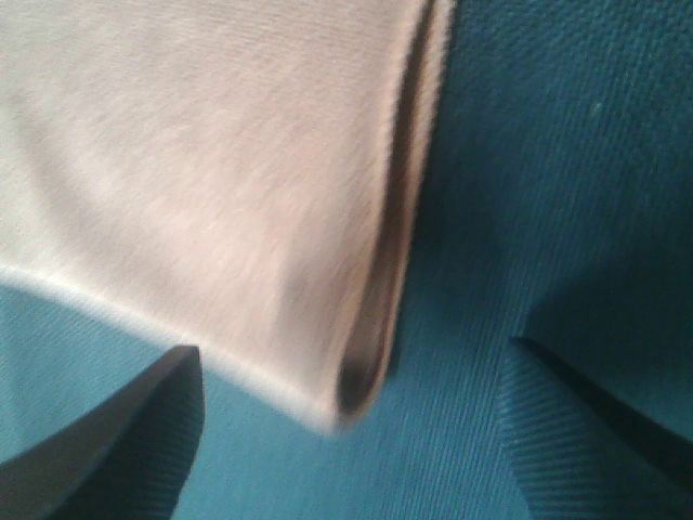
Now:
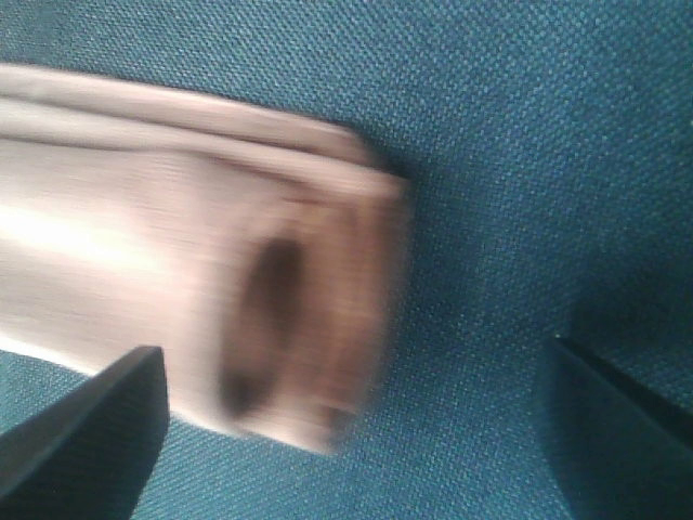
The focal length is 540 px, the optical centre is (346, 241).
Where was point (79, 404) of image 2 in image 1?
on the gripper
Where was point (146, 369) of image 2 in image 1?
on the gripper
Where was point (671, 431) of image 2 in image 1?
on the gripper
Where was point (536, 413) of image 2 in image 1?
on the gripper
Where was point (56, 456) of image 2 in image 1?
on the gripper
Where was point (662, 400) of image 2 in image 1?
on the gripper
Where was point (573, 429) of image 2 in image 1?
on the gripper
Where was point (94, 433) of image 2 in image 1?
on the gripper
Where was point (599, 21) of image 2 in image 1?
out of view
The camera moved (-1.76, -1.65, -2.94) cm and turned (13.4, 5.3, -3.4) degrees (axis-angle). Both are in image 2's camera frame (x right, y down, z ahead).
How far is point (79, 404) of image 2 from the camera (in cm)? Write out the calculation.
In image 1: it moves with the camera, so can't triangulate
Depth ≈ 9.0 cm
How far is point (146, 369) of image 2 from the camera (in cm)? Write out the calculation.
In image 1: it moves with the camera, so can't triangulate
Depth ≈ 10.7 cm
